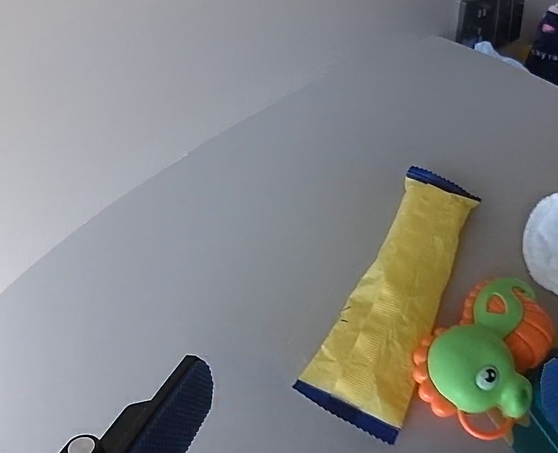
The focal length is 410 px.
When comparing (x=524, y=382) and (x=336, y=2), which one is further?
(x=336, y=2)

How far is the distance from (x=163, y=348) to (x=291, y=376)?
0.223 feet

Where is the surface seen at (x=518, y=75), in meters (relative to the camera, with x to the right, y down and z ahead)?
(0.226, -0.156, 0.331)

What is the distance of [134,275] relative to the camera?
22.8 centimetres

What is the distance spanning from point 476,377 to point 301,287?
3.92 inches

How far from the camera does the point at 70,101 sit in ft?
0.718

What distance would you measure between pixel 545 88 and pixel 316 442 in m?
0.363

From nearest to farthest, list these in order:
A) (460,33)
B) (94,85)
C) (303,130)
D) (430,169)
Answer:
(94,85) < (430,169) < (303,130) < (460,33)

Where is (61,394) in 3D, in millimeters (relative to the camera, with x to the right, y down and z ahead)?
(-123, 84, 183)

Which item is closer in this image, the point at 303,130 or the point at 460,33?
the point at 303,130

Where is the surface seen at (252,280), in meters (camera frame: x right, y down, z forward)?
(-0.014, 0.028, 0.213)

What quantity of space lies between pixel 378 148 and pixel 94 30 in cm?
20.4

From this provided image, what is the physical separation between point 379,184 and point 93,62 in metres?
0.195

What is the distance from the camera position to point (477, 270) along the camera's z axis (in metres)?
0.193

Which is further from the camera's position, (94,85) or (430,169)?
(430,169)

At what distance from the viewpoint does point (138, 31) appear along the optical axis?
8.77 inches

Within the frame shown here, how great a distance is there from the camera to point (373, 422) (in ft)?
0.479

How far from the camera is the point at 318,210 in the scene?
23.9 cm

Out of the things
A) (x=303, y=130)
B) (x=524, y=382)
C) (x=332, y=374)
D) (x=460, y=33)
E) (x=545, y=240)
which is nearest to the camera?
(x=524, y=382)

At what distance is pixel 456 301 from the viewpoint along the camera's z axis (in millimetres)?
184

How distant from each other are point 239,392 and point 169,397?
0.089 meters

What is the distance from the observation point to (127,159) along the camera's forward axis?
26.7 centimetres

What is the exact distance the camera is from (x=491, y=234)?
0.207 meters
